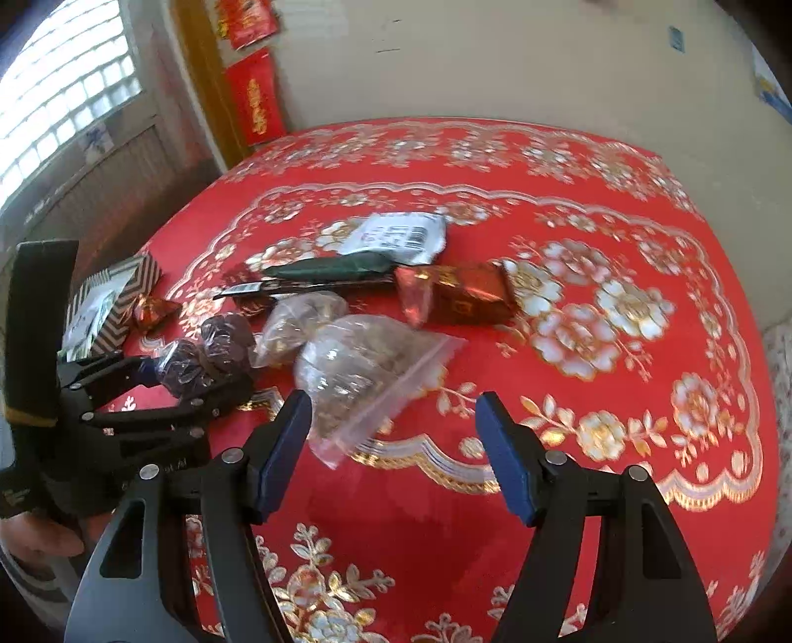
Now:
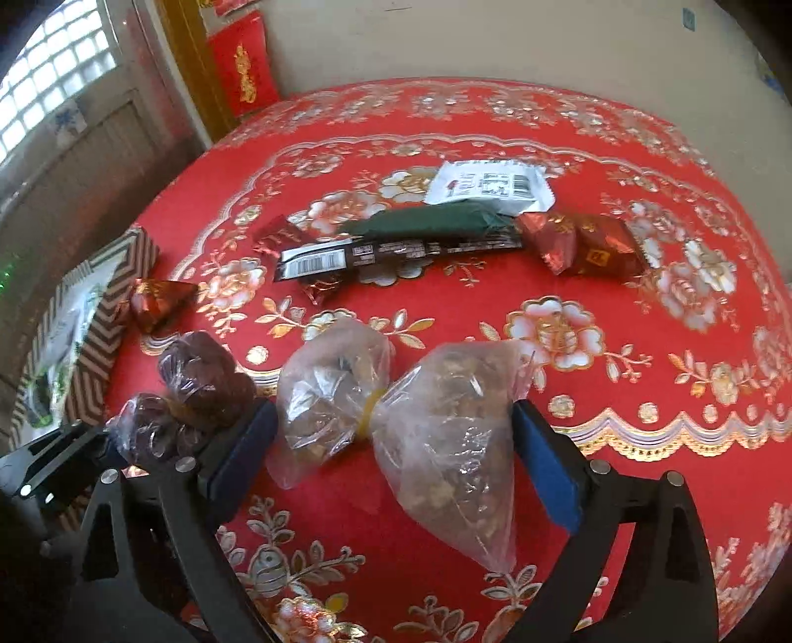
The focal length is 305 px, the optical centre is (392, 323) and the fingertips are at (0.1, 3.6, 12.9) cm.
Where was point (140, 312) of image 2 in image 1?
[138, 320]
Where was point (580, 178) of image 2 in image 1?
[500, 223]
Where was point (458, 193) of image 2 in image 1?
[364, 244]
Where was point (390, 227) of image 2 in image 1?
[293, 275]
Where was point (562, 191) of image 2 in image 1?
[468, 238]
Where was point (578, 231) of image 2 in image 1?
[436, 286]
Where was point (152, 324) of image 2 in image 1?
[147, 329]
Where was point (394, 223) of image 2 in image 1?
[297, 272]
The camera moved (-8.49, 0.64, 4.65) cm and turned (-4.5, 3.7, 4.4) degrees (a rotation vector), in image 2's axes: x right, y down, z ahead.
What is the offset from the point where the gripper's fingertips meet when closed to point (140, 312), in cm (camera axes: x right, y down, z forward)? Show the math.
Match in image 1: (138, 320)
Lens distortion: too large to triangulate
Depth: about 15.1 cm
Right of the camera: about -16.7 cm
Down from the camera: about -0.7 cm
From the fingertips = (right, down, depth) - fingertips = (-16.7, -0.7, 15.1) - (0.1, 3.6, 12.9) = (-16.8, -4.3, 2.2) cm
Between the fingers? no
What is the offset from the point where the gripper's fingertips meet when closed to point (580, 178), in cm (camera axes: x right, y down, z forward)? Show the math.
Match in image 1: (500, 223)
Lens distortion: too large to triangulate
Depth: about 19.8 cm
Right of the camera: about 15.7 cm
Down from the camera: about -12.1 cm
From the fingertips = (right, down, depth) - fingertips = (15.7, -12.1, 19.8) - (0.1, 3.6, 12.9) = (15.6, -15.7, 6.9) cm
Between the fingers? no
